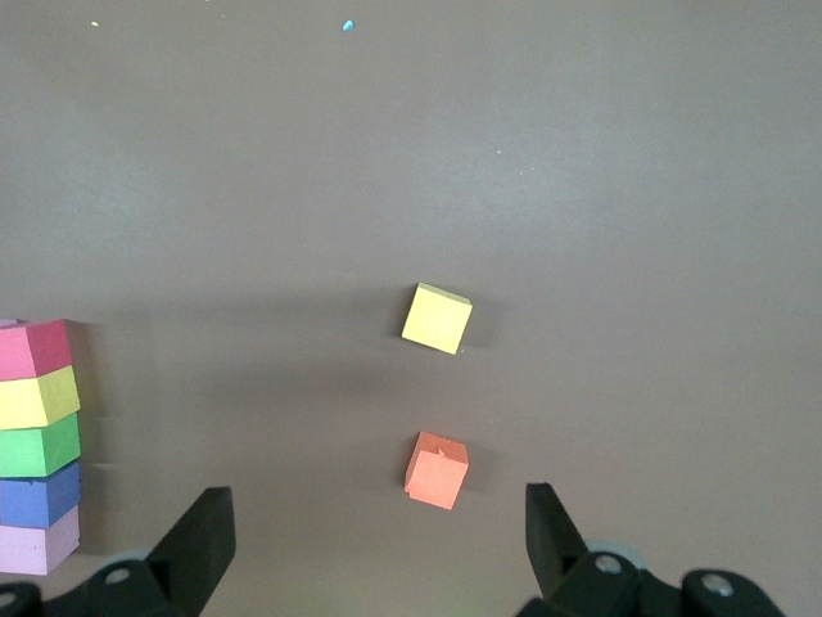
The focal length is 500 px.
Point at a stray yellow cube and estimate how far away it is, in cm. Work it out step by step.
Location: (438, 315)
Endpoints: (428, 345), (446, 292)
Apparent size = √((446 − 428)² + (345 − 292)²) = 56 px
Physical size ≈ 6.1 cm
Distance = focal length × physical size ÷ apparent size = 500 × 6.1 ÷ 56 = 54.5 cm
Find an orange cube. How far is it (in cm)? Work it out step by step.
Location: (438, 465)
Endpoints: (426, 501), (447, 439)
Apparent size = √((447 − 426)² + (501 − 439)²) = 65 px
Physical size ≈ 7.7 cm
Distance = focal length × physical size ÷ apparent size = 500 × 7.7 ÷ 65 = 59.2 cm
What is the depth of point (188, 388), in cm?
63.0
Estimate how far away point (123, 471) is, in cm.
65.2
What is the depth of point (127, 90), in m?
0.572
